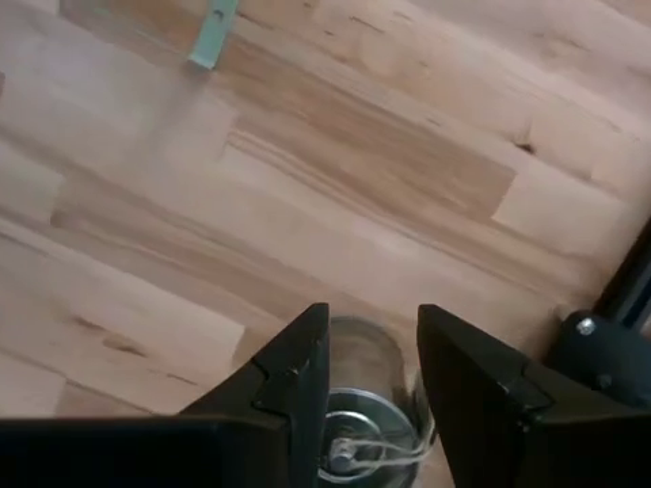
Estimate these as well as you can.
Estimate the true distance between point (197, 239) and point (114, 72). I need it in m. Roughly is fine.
Somewhere around 0.11 meters.
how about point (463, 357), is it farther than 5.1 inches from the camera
nope
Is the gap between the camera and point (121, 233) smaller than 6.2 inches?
nope
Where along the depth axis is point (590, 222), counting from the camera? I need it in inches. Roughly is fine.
Point (590, 222) sits about 10 inches away.
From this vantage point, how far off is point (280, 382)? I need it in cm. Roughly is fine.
7 centimeters from the camera.
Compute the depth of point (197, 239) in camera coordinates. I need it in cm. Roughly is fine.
The depth is 28 centimeters.
